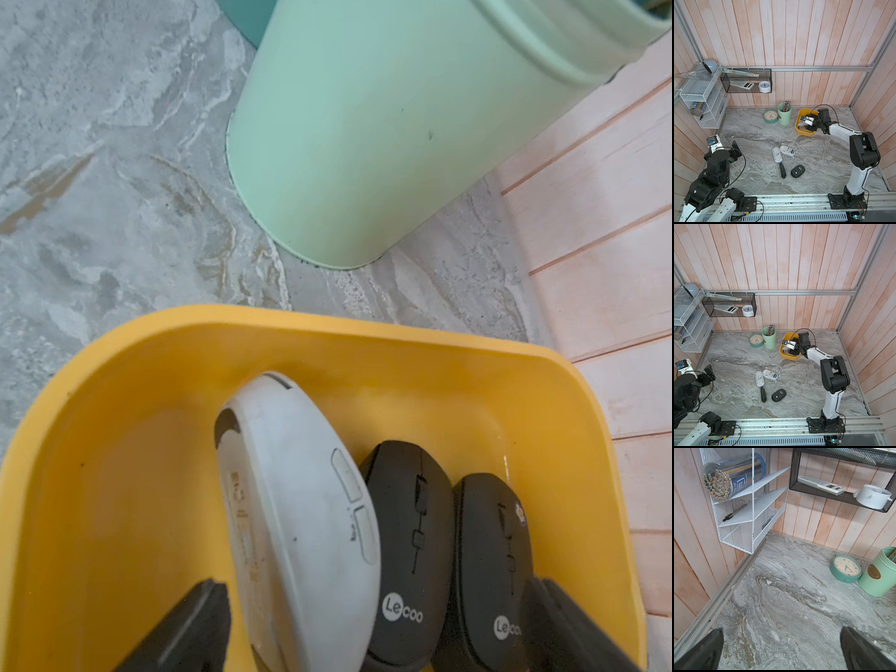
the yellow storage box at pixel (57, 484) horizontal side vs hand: Left
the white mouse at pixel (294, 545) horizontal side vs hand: Left
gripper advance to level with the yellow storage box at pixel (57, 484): 2.7 cm
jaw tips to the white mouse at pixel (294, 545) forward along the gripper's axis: 2.6 cm
